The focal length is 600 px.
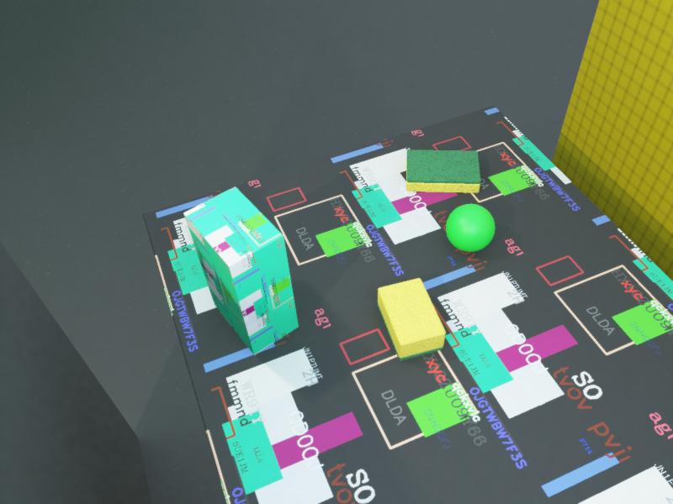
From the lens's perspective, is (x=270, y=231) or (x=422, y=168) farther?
(x=422, y=168)

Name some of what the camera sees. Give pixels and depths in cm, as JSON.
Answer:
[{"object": "ball", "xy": [470, 228], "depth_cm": 81.0}, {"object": "sponge", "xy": [442, 170], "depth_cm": 93.3}, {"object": "box", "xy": [244, 268], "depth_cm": 64.5}]

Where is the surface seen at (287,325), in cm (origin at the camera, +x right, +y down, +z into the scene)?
(-6.2, 9.3, 76.8)

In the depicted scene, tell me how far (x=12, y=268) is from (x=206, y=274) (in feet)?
1.148

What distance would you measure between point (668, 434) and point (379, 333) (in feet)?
1.129

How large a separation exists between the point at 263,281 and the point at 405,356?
202 millimetres

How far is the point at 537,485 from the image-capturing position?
642 millimetres

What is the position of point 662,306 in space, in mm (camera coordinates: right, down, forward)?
(422, 70, 783)

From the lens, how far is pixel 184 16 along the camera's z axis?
2.698 m

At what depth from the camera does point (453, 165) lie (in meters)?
0.941

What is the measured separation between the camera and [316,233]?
0.895 m

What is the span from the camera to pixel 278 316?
29.20 inches

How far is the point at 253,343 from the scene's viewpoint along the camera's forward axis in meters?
0.744

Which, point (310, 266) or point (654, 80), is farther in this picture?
point (654, 80)

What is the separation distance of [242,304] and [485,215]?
353 mm

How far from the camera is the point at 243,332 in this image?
29.27 inches

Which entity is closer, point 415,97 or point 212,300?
point 212,300

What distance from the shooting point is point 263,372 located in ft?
2.448
